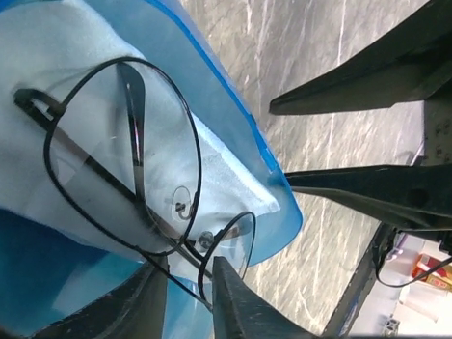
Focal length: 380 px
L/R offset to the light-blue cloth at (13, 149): 4 centimetres to the left
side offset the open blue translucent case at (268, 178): 3 centimetres to the right
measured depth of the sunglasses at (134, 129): 11 centimetres
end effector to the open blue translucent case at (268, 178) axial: 3 centimetres
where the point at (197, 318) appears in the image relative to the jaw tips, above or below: below
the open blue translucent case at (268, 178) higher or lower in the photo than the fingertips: higher
